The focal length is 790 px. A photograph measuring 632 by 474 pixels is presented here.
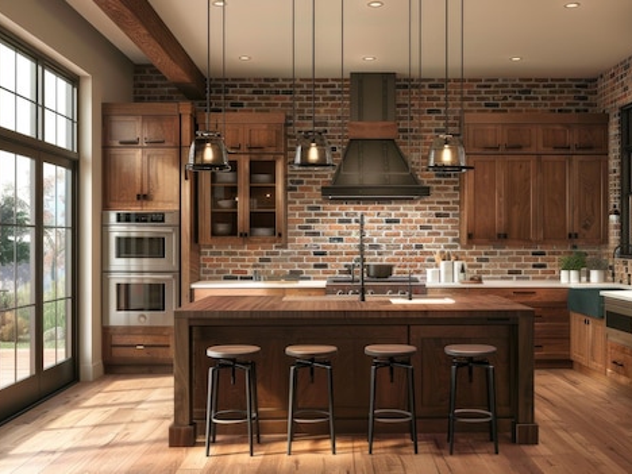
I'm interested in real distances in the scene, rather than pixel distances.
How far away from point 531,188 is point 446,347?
3.76 meters

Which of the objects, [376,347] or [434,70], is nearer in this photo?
[376,347]

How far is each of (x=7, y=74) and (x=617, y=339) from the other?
5.31m

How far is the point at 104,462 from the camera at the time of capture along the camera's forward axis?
471 cm

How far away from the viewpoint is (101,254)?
304 inches

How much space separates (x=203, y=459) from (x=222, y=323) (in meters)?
0.89

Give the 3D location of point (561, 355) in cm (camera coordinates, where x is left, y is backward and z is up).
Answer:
(-249, -790, -121)

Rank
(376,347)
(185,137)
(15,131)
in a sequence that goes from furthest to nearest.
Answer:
(185,137) → (15,131) → (376,347)

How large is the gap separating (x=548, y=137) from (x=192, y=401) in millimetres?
4913

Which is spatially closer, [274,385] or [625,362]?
[274,385]

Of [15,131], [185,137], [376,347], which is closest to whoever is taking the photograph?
[376,347]

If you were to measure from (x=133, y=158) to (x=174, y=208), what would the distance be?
647 millimetres

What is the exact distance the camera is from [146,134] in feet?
26.1

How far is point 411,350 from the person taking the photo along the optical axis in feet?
16.0

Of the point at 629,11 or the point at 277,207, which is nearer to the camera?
the point at 629,11

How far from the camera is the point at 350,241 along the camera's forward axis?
8.65m

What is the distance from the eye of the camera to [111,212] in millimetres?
7709

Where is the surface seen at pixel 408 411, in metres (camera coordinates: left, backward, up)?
(-0.62, -5.24, -1.16)

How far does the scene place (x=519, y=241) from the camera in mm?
8270

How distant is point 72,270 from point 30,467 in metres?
2.93

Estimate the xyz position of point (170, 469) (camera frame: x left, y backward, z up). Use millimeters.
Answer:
(835, -4577, -1338)

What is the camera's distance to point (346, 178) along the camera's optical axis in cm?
765

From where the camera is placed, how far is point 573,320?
25.5 ft
